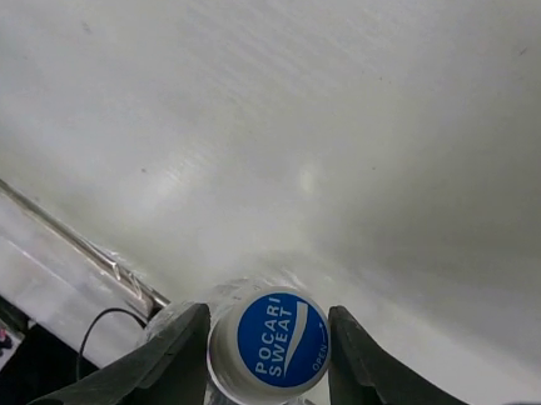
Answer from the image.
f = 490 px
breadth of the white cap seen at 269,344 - 3.3 centimeters
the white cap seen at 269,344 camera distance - 11.9 centimeters
